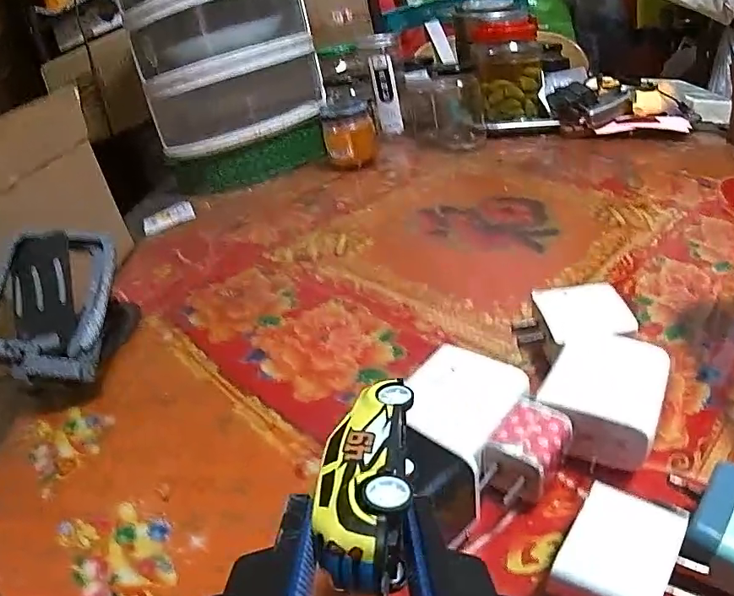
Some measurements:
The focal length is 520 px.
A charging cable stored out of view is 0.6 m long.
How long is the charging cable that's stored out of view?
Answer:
0.6 m
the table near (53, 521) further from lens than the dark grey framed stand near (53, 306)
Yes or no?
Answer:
no
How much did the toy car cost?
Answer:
The photo doesn't show what the toy car cost, so I can't tell.
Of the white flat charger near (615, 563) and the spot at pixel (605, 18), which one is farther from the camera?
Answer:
spot at pixel (605, 18)
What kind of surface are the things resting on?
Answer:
A table with a red and orange floral covering
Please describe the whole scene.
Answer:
A gripper holds a small yellow and black toy car over a table with a colourful floral covering. Several plugs and charger blocks, mostly white, lie to the right, and a dark grey stand is on the left. Jars, a drawer unit and assorted clutter fill the back.
